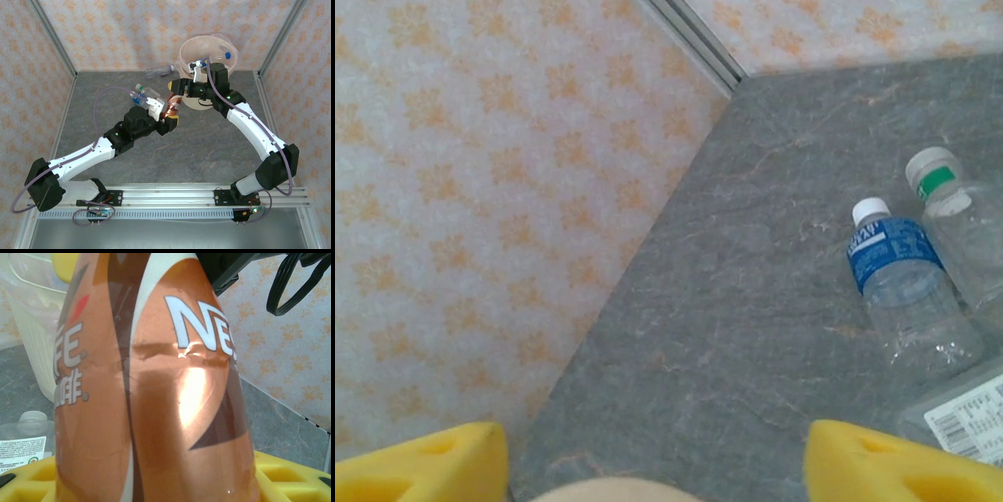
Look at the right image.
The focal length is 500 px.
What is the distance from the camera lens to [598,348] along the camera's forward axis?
2.306 ft

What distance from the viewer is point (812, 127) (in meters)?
0.620

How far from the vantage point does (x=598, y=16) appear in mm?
702

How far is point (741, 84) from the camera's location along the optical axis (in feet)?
2.591

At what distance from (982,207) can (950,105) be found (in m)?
0.175

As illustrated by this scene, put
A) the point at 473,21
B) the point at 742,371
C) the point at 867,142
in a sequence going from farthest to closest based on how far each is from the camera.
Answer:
1. the point at 473,21
2. the point at 867,142
3. the point at 742,371

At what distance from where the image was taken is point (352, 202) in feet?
1.938

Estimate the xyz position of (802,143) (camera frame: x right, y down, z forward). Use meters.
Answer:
(0.164, -0.132, 0.618)

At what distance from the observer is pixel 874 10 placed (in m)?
0.555

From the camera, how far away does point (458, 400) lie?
0.716 metres

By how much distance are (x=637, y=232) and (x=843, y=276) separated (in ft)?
1.325

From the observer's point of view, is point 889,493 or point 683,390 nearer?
point 889,493

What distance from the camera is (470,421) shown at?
73.3 cm

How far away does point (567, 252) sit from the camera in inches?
29.87

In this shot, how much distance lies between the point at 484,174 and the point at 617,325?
0.277 m

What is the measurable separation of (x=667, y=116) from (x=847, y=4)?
31.4cm

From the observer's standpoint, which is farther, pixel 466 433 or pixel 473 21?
pixel 473 21

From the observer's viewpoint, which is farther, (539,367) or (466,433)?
(539,367)

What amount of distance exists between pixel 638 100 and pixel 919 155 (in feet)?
1.477

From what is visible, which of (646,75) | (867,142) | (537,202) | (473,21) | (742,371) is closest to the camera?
(742,371)

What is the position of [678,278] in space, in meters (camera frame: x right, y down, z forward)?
(0.011, 0.036, 0.655)

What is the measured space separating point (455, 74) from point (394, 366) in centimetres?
39.5

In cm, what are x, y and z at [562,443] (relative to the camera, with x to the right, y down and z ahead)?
(-14.2, 25.6, 65.2)
